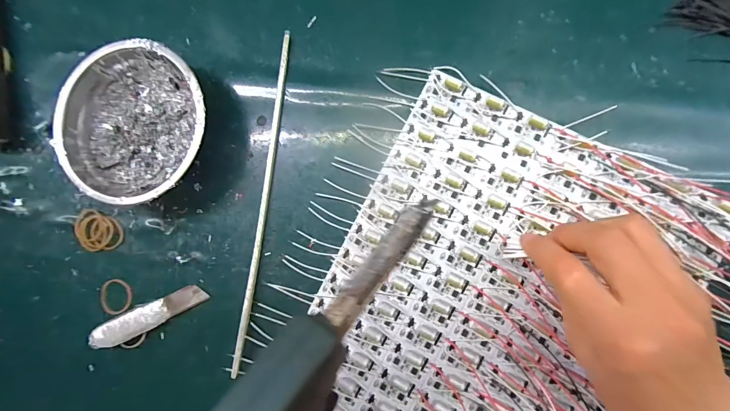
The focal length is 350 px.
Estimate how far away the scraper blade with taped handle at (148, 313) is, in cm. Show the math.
Edge pixels: (91, 348), (205, 292)
Real span ≈ 11.0 cm
Apparent span = √((205 − 91)² + (348 − 292)²) = 127 px
Distance from the camera = focal length × real span ÷ apparent span = 350 × 11.0 ÷ 127 = 30.3 cm
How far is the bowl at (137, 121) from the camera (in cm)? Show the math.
Edge pixels: (130, 38), (129, 205)
Real span ≈ 13.8 cm
Apparent span = √((130 − 129)² + (205 − 38)²) = 167 px
Distance from the camera = focal length × real span ÷ apparent span = 350 × 13.8 ÷ 167 = 28.9 cm
